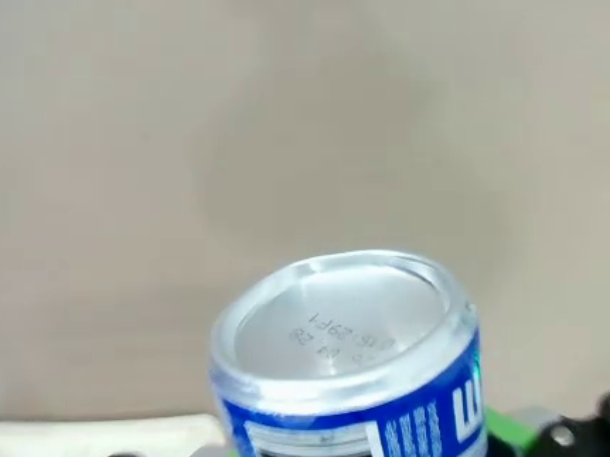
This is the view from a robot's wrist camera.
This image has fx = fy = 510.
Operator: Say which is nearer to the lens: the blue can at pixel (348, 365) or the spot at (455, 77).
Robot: The blue can at pixel (348, 365) is the nearer one.
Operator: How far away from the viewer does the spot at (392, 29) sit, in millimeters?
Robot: Depth: 298 mm.
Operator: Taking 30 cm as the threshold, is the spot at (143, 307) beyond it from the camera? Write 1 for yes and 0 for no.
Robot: 1
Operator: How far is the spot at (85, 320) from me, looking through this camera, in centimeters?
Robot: Its depth is about 36 cm.
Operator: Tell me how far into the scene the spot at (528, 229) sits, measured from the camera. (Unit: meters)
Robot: Its depth is about 0.34 m.
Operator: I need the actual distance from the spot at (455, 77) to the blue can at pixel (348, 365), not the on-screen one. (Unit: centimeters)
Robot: They're about 27 cm apart.
